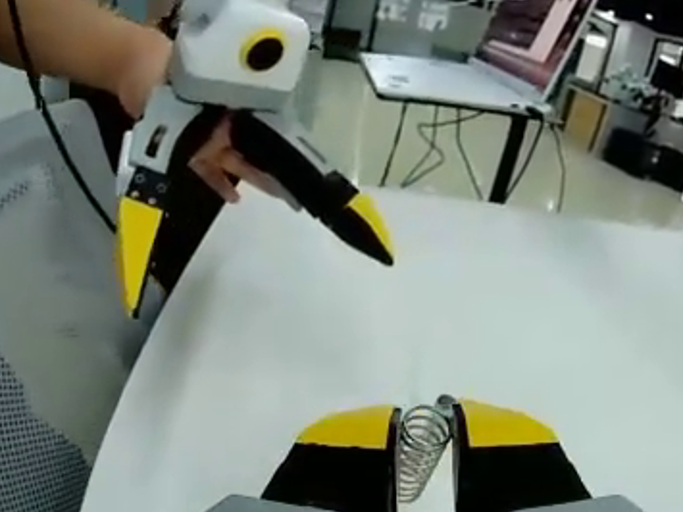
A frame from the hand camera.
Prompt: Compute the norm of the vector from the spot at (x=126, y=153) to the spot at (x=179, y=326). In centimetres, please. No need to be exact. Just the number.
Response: 16

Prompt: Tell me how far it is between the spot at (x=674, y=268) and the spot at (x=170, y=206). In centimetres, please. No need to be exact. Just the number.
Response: 65

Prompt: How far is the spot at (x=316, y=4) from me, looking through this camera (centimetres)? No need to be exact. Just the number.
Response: 481

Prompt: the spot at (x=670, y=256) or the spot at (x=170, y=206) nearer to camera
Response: spot at (x=170, y=206)

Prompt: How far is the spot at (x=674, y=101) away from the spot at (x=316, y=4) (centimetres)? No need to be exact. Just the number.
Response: 484

